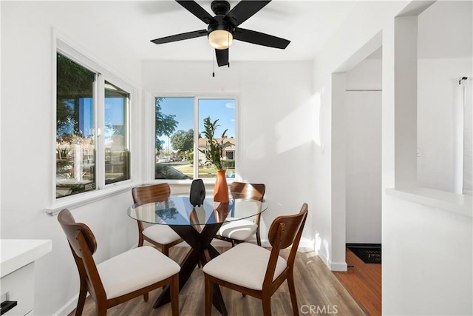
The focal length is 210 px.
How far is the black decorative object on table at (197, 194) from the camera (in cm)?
204.5
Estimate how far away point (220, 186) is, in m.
2.131
